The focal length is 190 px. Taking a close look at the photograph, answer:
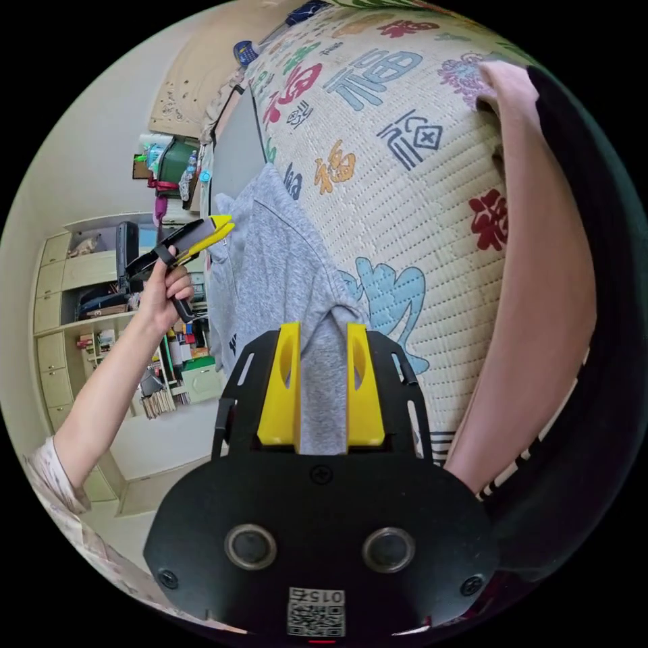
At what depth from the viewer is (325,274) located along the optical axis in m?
0.238

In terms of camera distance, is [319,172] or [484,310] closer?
[484,310]

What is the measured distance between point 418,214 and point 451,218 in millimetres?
34

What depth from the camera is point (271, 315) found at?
0.353m

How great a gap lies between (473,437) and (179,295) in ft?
1.376

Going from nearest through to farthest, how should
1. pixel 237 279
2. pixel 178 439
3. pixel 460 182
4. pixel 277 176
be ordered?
1. pixel 460 182
2. pixel 277 176
3. pixel 237 279
4. pixel 178 439

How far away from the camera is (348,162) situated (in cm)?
19.2

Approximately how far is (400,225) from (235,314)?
49.6 centimetres

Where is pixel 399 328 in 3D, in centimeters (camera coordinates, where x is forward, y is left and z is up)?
(19.9, -7.9, 0.2)

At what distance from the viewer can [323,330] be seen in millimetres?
258

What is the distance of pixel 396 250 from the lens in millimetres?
184

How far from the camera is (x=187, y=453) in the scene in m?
2.321

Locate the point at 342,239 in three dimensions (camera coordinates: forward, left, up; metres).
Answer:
(0.229, -0.020, 0.117)

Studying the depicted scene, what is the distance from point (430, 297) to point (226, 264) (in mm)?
574

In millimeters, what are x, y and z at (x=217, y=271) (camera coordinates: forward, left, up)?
(589, 387, 205)

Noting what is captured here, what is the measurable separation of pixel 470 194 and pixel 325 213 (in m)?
0.187

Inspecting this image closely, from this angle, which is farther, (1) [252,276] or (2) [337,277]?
(1) [252,276]

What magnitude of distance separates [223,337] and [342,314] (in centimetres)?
61.4

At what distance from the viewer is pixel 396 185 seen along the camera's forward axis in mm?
164

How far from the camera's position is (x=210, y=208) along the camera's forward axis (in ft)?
2.454

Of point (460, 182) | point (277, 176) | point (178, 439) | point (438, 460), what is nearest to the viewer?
point (460, 182)

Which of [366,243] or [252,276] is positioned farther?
[252,276]

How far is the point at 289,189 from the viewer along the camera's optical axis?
28.3 cm
